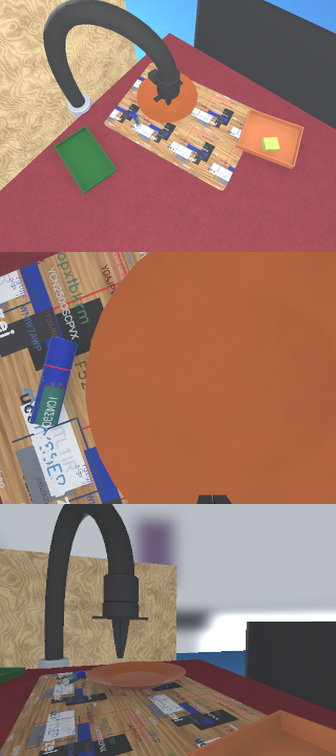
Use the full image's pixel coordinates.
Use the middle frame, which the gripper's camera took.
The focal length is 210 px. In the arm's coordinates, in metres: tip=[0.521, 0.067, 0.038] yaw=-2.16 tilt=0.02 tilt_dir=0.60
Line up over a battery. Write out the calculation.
Battery: at (53, 382)
Going straight down, the gripper lands at: (205, 458)
Gap right in the image ~ -0.109 m
Gap up in the image ~ 0.059 m
Image right, in the arm's axes = (cos(yaw), sin(yaw)) = (cos(-2.16), sin(-2.16)) = (-0.556, -0.831)
Image up, in the arm's axes = (-sin(yaw), cos(yaw)) = (0.831, -0.556)
Move = gap right * image right + gap up * image up = -0.109 * (-0.556, -0.831) + 0.059 * (0.831, -0.556) = (0.110, 0.058) m
New position = tip + move = (0.521, 0.067) + (0.110, 0.058) = (0.631, 0.125) m
Distance to move = sqrt(0.110**2 + 0.058**2) = 0.124 m
Lined up already (within 0.02 m)? 0.124 >= 0.02, so no
